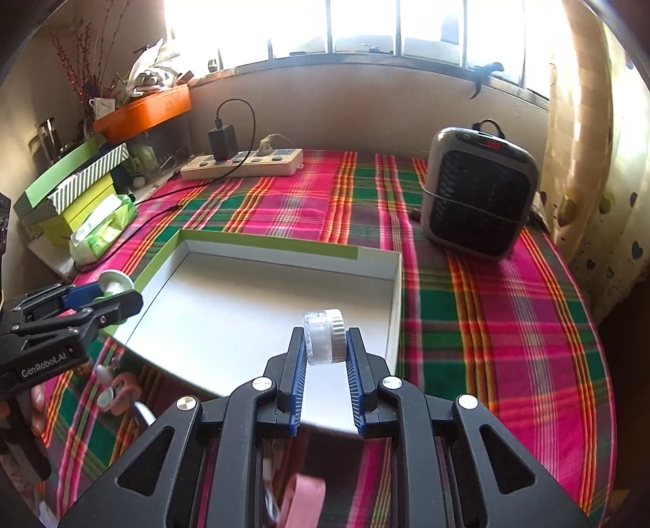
The camera's distance to the surface at column 141, row 121 comes out to 35cm.
The camera's distance to the white lid near column 324, row 336 comes out to 11cm.
The camera's distance to the surface at column 262, row 397 comes out to 7cm.
The camera's distance to the surface at column 381, row 68 comes out to 36cm.
The camera's distance to the surface at column 154, row 147 comes out to 44cm.
The camera's distance to the surface at column 482, row 168 comes out to 18cm.
Relative to the camera, the surface at column 354, row 305 sits at a depth of 21cm.
Along the camera's viewing axis, the surface at column 479, row 225 is 21cm out.
